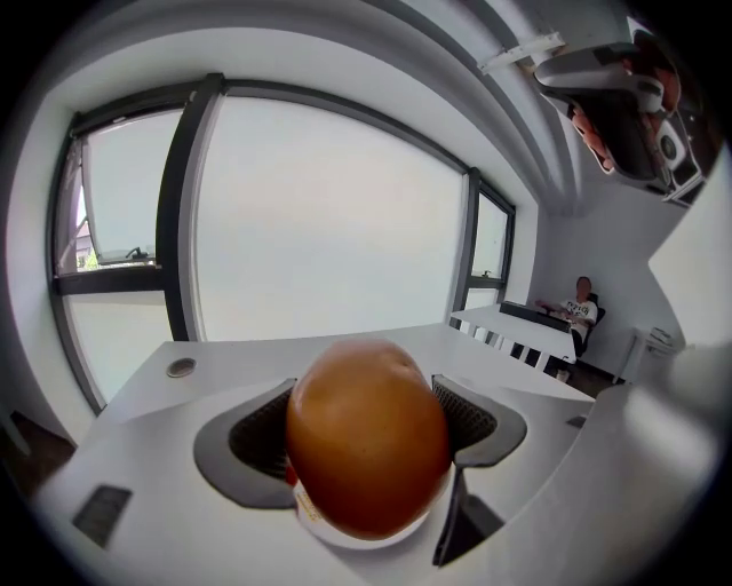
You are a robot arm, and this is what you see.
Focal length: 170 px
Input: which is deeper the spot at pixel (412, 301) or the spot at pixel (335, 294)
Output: The spot at pixel (412, 301)
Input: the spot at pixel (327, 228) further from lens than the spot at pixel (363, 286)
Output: No
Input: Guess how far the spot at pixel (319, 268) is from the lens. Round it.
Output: 76 cm
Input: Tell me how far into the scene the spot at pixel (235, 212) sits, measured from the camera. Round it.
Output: 54 cm
